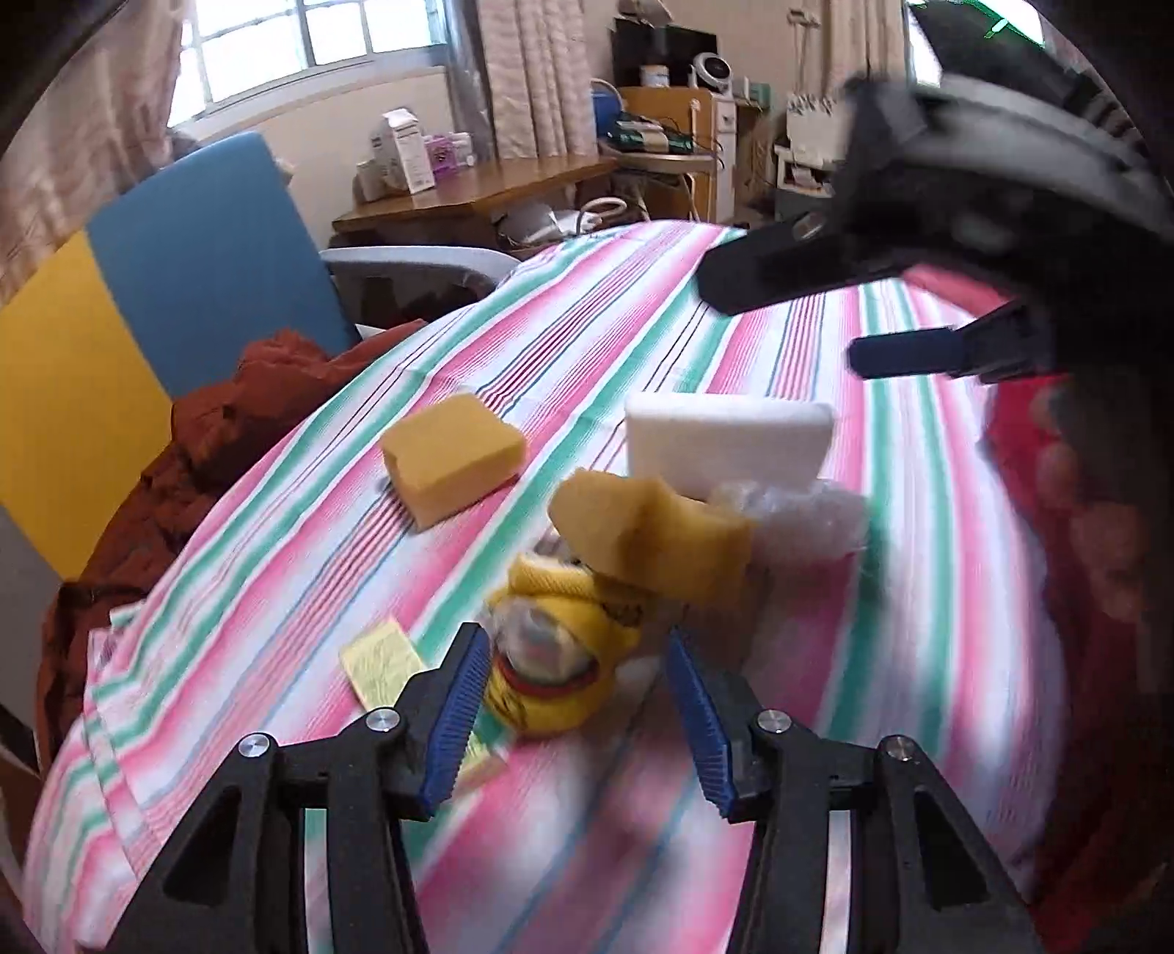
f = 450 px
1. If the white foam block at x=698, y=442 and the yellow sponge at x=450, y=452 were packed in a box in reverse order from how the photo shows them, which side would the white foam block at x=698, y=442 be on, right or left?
left
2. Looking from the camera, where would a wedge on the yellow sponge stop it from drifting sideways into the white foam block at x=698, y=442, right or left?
right
